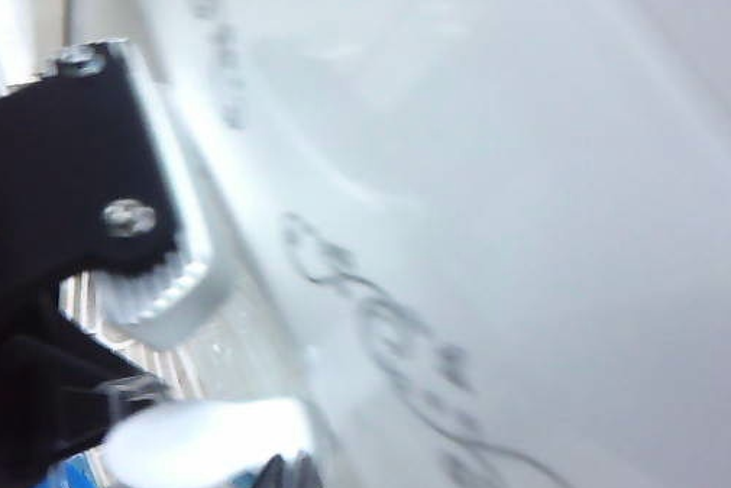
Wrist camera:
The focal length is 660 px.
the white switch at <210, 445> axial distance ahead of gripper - 3.6 cm
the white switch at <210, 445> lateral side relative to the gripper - left
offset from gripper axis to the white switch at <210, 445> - left 2.3 cm and down 4.2 cm
